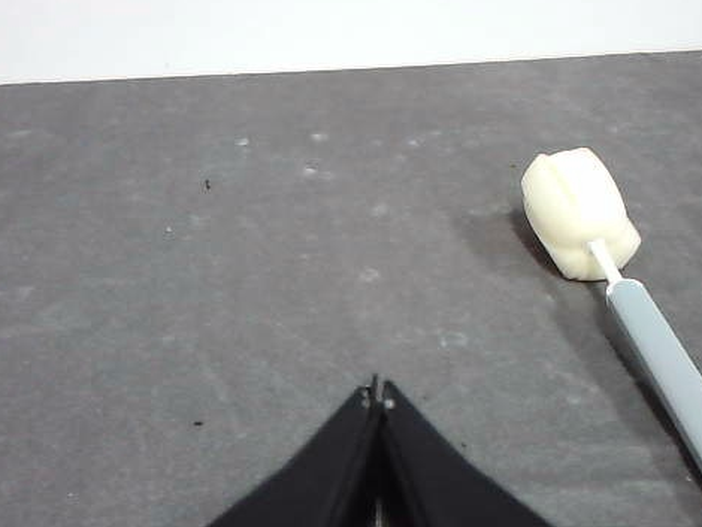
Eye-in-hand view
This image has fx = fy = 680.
**Judging from the image, how far is the surface at [457, 82] from the surface at [166, 21]? In inches, please.**
11.8

**From where the camera is, is the surface at [565, 158] the more distant one compared to the surface at [87, 356]? True or false?**
True

**The surface at [457, 82] vs the surface at [520, 145]: is the first one farther from the camera? True or false?**
True

